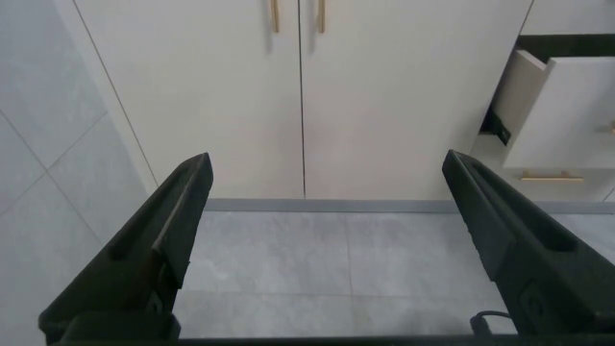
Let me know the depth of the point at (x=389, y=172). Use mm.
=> 859 millimetres
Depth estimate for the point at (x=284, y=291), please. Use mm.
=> 842 millimetres
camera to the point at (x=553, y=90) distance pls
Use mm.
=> 557 millimetres
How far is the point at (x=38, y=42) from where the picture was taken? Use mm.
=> 531 millimetres
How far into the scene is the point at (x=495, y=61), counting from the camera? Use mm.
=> 639 millimetres
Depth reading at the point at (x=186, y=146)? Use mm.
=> 793 millimetres
